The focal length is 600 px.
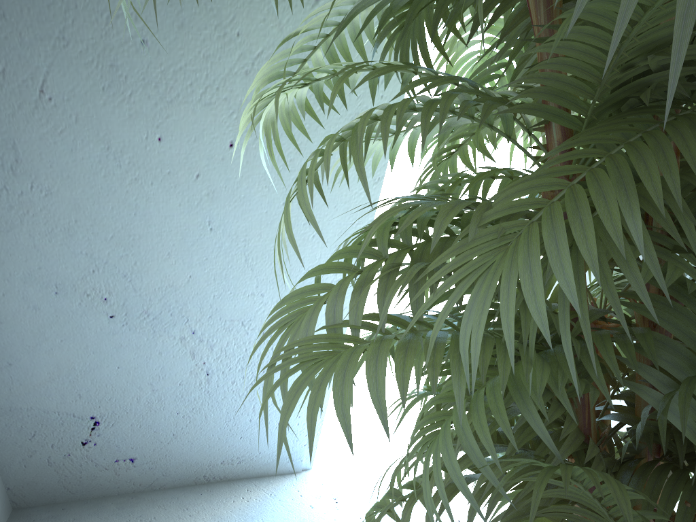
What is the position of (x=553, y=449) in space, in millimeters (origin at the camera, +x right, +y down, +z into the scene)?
(172, 158, 504)

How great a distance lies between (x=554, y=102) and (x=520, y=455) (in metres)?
0.36

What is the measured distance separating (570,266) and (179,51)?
1079 millimetres

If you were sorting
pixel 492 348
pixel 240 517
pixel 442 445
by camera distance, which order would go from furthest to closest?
pixel 240 517 > pixel 442 445 > pixel 492 348

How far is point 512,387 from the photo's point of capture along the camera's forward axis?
534 millimetres

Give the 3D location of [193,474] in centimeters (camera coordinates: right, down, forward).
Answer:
(-60, 83, 233)

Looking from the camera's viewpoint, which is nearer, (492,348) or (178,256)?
(492,348)

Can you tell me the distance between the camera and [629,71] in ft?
1.65

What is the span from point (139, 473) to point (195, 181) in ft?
4.29

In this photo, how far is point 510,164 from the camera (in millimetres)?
1144

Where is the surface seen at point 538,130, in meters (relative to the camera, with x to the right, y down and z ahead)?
(0.20, -0.14, 0.64)

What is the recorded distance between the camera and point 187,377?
194 centimetres

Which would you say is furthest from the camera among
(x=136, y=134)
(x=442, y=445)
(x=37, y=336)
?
(x=37, y=336)

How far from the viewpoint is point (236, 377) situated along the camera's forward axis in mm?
2003

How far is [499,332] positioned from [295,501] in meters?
1.82

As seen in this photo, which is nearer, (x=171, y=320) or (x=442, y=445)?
(x=442, y=445)

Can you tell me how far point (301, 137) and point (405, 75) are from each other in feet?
2.48

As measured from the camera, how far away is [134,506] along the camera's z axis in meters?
2.21

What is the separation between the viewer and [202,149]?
4.65 ft

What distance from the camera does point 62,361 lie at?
1.76 meters

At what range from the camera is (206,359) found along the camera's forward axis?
191 cm

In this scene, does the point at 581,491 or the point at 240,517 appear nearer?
the point at 581,491

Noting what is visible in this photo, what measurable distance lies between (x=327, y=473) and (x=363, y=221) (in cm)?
127
